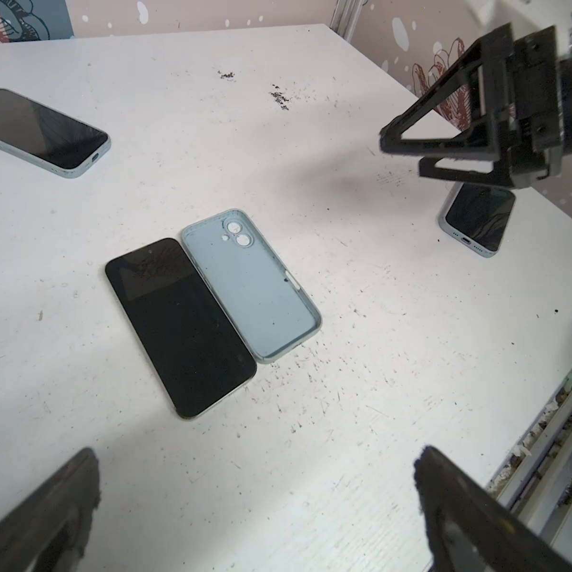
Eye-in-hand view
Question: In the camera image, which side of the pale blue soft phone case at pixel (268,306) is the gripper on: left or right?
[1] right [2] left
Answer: 2

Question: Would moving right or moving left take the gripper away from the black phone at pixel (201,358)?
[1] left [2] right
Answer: 2

